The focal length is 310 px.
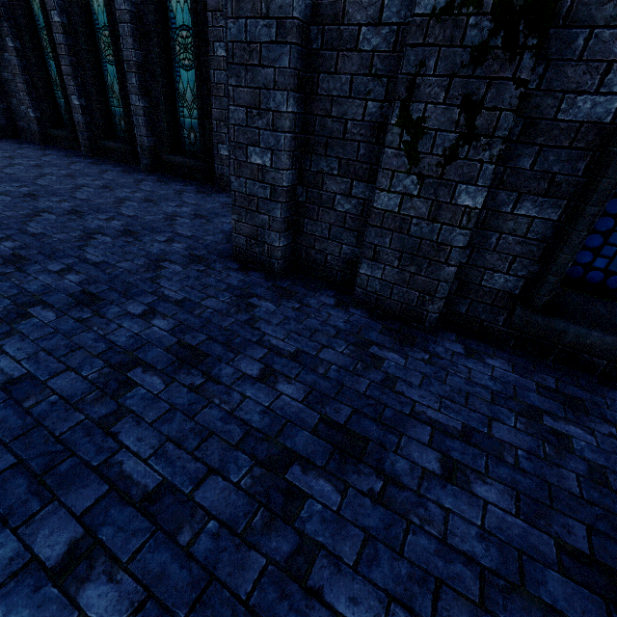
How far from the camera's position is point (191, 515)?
5.42 ft

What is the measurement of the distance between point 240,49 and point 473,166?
265cm

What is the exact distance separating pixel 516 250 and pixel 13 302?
16.3ft

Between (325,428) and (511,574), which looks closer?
(511,574)

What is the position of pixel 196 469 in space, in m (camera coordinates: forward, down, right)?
(1.86, 0.97, -0.68)

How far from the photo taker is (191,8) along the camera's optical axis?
6.73m

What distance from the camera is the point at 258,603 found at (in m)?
1.39

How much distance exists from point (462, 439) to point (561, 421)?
0.97m

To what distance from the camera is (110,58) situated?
349 inches

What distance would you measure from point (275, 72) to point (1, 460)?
3.82 meters

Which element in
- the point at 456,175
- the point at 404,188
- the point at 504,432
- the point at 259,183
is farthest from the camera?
the point at 259,183

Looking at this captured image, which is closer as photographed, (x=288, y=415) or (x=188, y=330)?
(x=288, y=415)

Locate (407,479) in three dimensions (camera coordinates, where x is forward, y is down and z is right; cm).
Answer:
(195, 108, 63)

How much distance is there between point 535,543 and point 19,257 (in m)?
5.69

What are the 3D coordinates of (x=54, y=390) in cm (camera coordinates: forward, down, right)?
(223, 60, -184)

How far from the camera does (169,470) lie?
1839 mm

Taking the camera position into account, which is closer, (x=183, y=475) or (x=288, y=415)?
(x=183, y=475)

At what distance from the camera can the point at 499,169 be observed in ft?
9.14

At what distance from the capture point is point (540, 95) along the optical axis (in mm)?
2471

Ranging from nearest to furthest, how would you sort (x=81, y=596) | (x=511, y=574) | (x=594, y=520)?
1. (x=81, y=596)
2. (x=511, y=574)
3. (x=594, y=520)

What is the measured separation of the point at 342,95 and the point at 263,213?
1535mm

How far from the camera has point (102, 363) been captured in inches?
98.7

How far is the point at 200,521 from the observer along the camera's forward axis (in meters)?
1.63
